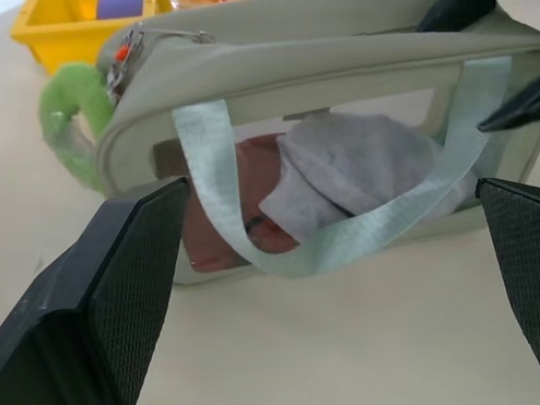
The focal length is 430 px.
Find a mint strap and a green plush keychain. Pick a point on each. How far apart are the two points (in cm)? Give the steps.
Mint strap: pixel (331, 247), depth ≈ 23.3 cm
Green plush keychain: pixel (68, 111), depth ≈ 23.5 cm
Difference in the image plane ≈ 16.2 cm
Depth difference = 23.5 − 23.3 = 0.2 cm
Total distance = √(difference in the image plane² + depth difference²) = √(16.2² + 0.2²) = 16.2 cm
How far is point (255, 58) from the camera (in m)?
0.18
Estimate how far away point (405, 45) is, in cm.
18.7
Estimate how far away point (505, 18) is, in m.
0.22
